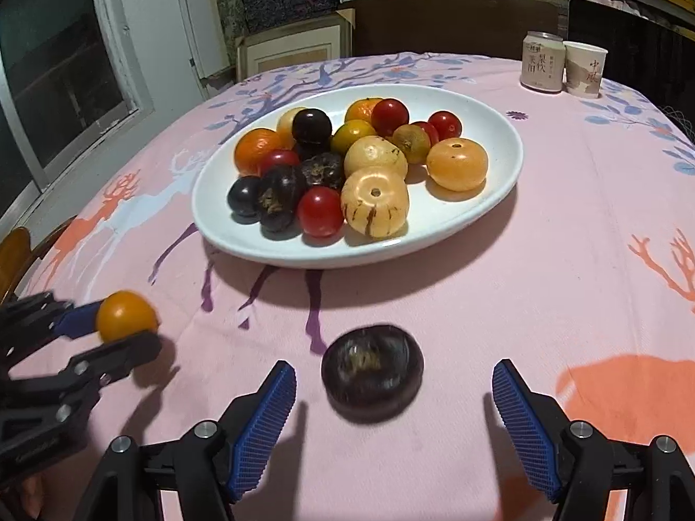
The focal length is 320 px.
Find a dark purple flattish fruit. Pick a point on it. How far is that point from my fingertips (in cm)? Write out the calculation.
Where the fingertips would meet: pixel (398, 370), depth ≈ 12.9 cm
Dark purple flattish fruit: pixel (373, 377), depth ≈ 12.3 cm
Ahead = object depth - fingertip depth = 12.3 - 12.9 = -0.6 cm
Right of the fingertips ≈ -1.0 cm
Down from the fingertips ≈ 0.2 cm
Distance = √(ahead² + right² + down²) = √((-0.6)² + (-1.0)² + 0.2²) = 1.2 cm
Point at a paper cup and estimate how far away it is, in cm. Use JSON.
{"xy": [585, 68], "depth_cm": 33.3}
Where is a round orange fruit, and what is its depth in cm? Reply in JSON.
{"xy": [127, 314], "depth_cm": 12.1}
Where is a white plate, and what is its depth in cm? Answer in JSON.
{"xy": [498, 134], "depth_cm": 23.1}
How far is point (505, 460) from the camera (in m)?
0.113
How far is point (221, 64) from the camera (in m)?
1.194
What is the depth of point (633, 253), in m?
0.174
